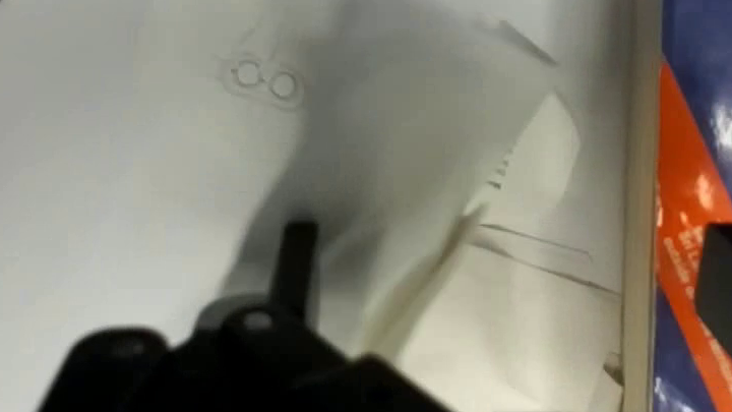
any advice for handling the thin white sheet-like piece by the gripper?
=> grip it gently so it doesn't crease or tear
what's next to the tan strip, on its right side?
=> a glossy blue and orange printed surface
Range to pixel [27, 74] (inches)?
=> Roughly 10.6 inches.
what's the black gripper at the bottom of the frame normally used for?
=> It's used for grasping and moving objects.
What's the depth of pixel [393, 242] in this frame (inches)?
=> Roughly 9.9 inches.
Find the distance between the point seen at [412, 116] and the camera. Use inches.
=> Roughly 9.6 inches.
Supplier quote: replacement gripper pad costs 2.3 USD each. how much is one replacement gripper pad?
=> One replacement gripper pad costs 2.3 USD.
